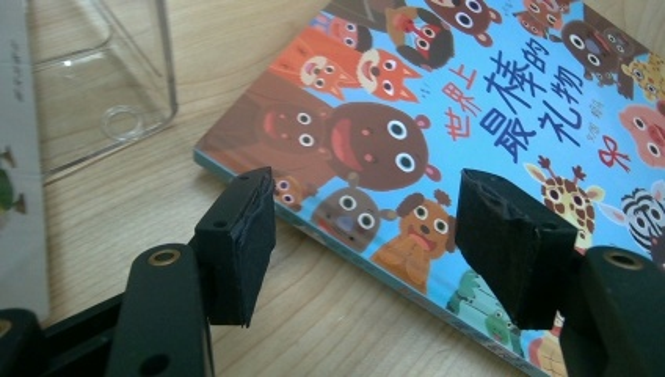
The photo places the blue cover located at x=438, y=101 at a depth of 164 mm.
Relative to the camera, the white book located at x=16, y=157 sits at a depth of 103 mm.
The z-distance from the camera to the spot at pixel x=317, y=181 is 128 mm.
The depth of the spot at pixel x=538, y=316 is 72 mm.
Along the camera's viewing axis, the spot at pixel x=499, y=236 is 79 mm out.
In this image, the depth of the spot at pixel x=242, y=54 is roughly 166 mm.
